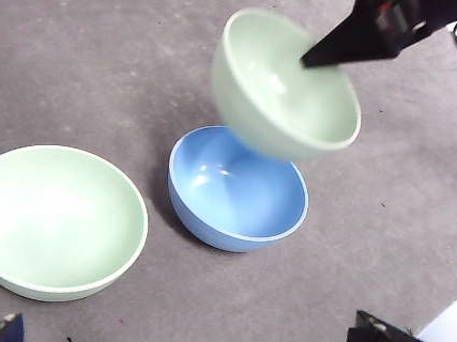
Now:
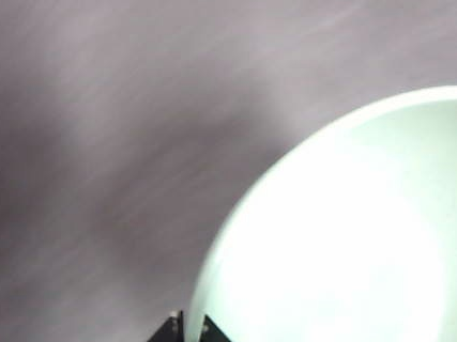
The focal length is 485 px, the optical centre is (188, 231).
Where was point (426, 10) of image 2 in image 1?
[194, 58]
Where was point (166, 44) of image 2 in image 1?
[29, 96]
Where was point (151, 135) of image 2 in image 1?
[30, 141]
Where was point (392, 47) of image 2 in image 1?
[176, 79]
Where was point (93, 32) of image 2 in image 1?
out of view
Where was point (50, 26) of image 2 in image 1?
out of view
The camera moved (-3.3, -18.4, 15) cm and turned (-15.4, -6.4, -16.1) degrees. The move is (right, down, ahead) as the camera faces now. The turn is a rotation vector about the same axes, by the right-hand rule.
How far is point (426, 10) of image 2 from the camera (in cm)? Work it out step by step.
Same point in image 1: (194, 58)
Lens distortion: small
With the camera's turn undone = (194, 58) rotated by (15.4, 6.4, 16.1) degrees = (329, -92)
Disparity in y = -92 − 10 = -102 px
Pixels from centre = -92 − 231 = -323 px
Depth = (focal length × move down − pixels from centre × move ahead) ÷ disparity = (485 × (-18.4) − (-323) × 15) ÷ (-102) = (-8924 − (-4845)) ÷ (-102) = -4079 ÷ (-102) = 40.0 cm
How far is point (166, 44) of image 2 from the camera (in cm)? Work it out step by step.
Same point in image 1: (29, 96)
Lens distortion: small
With the camera's turn undone = (29, 96) rotated by (15.4, 6.4, 16.1) degrees = (137, -90)
Disparity in y = -90 − 44 = -134 px
Pixels from centre = -90 − 231 = -321 px
Depth = (focal length × move down − pixels from centre × move ahead) ÷ disparity = (485 × (-18.4) − (-321) × 15) ÷ (-134) = (-8924 − (-4815)) ÷ (-134) = -4109 ÷ (-134) = 30.7 cm
